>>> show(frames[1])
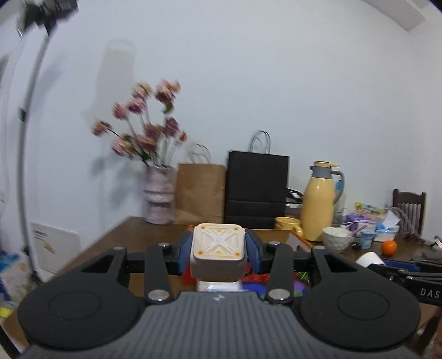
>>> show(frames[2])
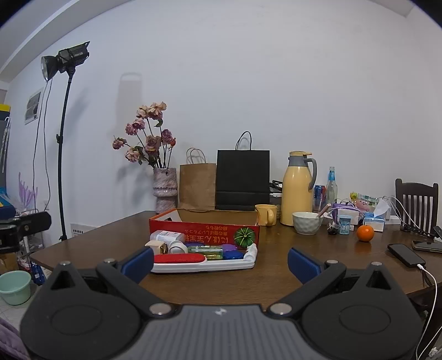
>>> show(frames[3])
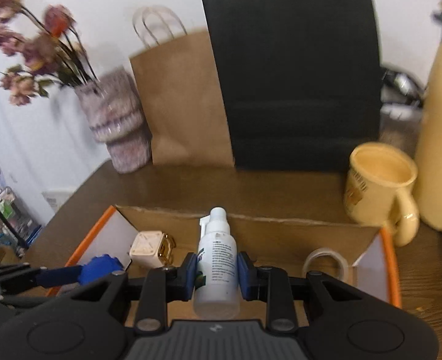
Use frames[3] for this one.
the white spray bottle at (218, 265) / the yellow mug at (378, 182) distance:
21.0 cm
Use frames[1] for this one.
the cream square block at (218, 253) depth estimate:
13.2 cm
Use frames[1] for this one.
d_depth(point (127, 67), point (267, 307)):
79.3 cm
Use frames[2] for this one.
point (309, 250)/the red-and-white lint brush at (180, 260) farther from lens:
point (309, 250)
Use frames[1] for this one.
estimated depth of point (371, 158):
96.7 cm
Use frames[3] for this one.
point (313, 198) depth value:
32.4 cm
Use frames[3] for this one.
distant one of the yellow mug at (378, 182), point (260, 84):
point (260, 84)
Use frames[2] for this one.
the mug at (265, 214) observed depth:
81.7 cm
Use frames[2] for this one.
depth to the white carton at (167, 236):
53.7 cm
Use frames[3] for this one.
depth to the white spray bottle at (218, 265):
12.0 cm
